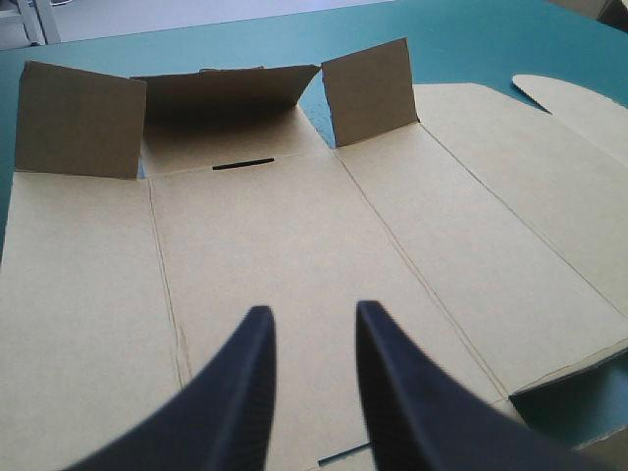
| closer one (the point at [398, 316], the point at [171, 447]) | The point at [171, 447]. |
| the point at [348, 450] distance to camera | 27.5 centimetres. |
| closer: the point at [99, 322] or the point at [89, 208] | The point at [99, 322]. |
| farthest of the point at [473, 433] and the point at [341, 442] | The point at [341, 442]. |
